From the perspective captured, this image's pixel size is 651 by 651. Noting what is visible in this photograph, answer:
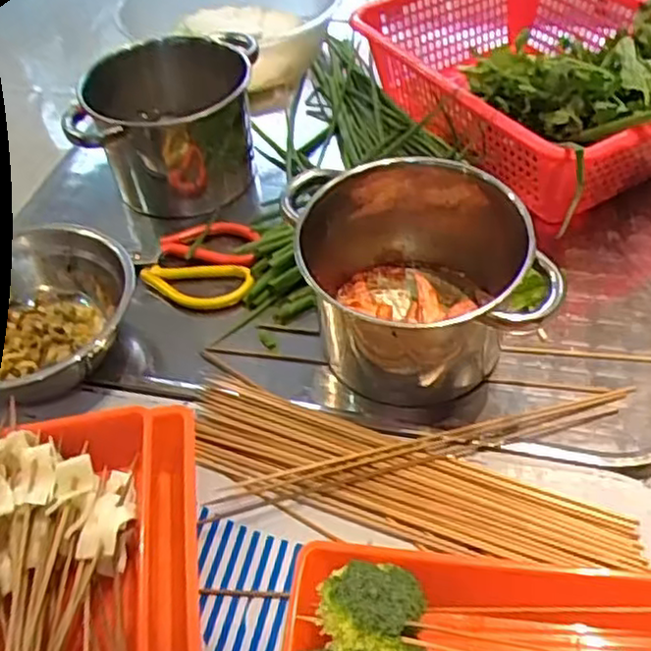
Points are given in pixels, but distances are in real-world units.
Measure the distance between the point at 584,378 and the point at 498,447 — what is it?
0.340ft

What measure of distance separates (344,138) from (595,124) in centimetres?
29.0

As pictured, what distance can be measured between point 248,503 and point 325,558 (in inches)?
4.04

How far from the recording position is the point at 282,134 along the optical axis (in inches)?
35.66

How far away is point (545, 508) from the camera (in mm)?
515

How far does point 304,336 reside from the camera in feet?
2.136

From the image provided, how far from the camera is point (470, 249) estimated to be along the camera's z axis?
0.679 m

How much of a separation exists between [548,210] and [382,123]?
0.251m

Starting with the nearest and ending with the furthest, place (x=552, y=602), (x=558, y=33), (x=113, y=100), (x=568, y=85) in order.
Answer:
(x=552, y=602) < (x=568, y=85) < (x=113, y=100) < (x=558, y=33)

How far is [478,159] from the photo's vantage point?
762mm

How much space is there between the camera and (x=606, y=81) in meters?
0.723

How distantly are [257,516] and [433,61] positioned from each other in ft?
2.197

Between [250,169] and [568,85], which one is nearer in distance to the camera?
[568,85]

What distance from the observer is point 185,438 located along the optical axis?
0.535 m

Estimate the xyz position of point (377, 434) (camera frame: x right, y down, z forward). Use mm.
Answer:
(41, 86, 566)

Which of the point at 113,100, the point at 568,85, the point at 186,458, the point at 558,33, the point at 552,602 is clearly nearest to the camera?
the point at 552,602

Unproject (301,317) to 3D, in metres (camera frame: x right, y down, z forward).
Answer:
(-0.022, -0.007, 0.664)

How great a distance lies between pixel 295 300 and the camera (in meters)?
0.668

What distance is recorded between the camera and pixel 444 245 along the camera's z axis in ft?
2.230

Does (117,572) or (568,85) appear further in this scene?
(568,85)

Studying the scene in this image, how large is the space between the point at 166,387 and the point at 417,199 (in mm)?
296

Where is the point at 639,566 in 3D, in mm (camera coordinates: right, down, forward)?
(210, 161, 480)

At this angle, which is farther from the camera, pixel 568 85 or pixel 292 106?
pixel 292 106
